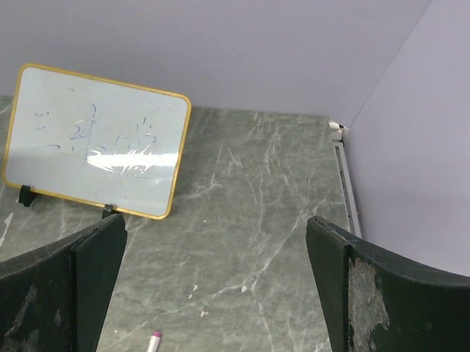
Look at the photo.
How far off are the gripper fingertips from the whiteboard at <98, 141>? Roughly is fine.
43 cm
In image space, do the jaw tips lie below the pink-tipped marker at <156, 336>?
No
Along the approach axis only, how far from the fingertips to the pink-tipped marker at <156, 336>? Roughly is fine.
3 cm
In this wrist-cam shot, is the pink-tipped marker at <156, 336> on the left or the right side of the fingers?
Left
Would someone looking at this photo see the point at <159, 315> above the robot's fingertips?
No
